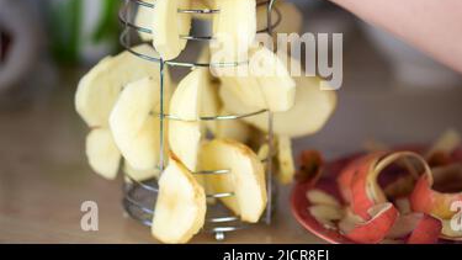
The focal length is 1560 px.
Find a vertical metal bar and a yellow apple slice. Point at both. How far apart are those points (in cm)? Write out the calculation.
Vertical metal bar: pixel (270, 116), depth ≈ 114.2 cm
Yellow apple slice: pixel (296, 116), depth ≈ 114.8 cm
Difference in the image plane ≈ 1.9 cm
Depth difference = 114.8 - 114.2 = 0.6 cm
Distance = sqrt(difference in the image plane^2 + depth difference^2) = sqrt(1.9^2 + 0.6^2) = 2.0 cm
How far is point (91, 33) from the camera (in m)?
1.514
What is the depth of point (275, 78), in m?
1.086
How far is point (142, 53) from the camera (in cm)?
115.5
